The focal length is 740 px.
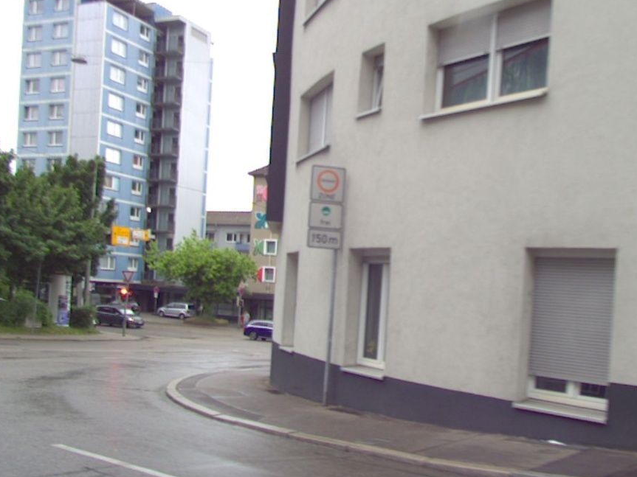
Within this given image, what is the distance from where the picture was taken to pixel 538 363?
9.35 metres

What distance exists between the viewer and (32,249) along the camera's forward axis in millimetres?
39286

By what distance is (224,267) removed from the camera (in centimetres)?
7002

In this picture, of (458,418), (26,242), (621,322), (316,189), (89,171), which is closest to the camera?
(621,322)

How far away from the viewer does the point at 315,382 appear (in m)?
13.5

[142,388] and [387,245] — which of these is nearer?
[387,245]

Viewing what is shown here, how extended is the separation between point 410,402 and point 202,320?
2405 inches

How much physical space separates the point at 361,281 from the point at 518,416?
410cm

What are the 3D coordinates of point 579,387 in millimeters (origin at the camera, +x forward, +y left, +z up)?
(8968, -3295, -1822)

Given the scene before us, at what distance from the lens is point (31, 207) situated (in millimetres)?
40440

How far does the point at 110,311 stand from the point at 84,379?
144 feet

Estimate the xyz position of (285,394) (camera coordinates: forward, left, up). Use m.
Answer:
(14.30, 0.64, -2.97)

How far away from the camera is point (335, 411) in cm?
1164

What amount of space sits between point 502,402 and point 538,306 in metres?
1.31

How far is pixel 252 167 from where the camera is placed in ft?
258

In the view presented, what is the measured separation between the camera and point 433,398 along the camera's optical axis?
1035cm

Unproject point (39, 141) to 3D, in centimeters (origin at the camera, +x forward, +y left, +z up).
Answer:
(8136, 2950, 982)

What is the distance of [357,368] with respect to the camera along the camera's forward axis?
12.5 meters

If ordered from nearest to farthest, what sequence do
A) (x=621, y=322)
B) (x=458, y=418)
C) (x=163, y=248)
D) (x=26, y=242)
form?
(x=621, y=322)
(x=458, y=418)
(x=26, y=242)
(x=163, y=248)

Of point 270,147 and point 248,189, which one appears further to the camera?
point 248,189

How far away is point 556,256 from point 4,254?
3466 centimetres

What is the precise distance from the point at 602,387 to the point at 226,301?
70.3m

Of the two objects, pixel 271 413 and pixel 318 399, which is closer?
pixel 271 413
